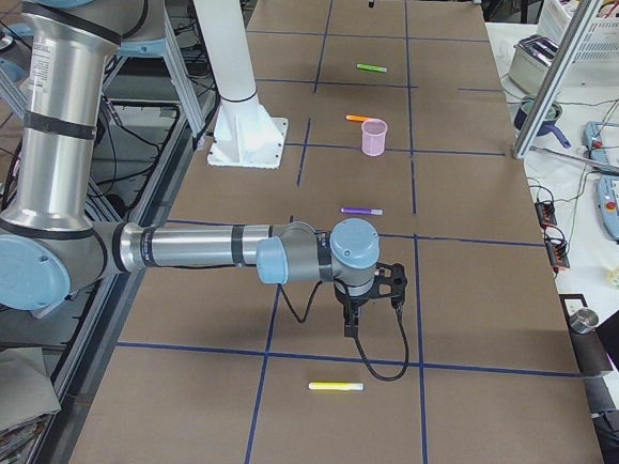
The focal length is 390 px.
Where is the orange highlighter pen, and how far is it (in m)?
(349, 117), 1.573 m
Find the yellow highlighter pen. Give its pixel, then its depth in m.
(344, 386), 0.970 m
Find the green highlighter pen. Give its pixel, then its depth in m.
(365, 66), 1.778 m
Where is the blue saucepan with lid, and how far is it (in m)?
(547, 124), 1.615 m
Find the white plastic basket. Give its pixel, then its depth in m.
(607, 37), 1.877 m
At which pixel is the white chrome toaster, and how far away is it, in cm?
(532, 58), 174.5 cm
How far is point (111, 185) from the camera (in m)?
2.30
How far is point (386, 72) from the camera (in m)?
1.77
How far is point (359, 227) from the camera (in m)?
0.60
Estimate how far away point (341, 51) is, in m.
1.86
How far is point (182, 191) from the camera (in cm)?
134.6
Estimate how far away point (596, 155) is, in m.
1.57
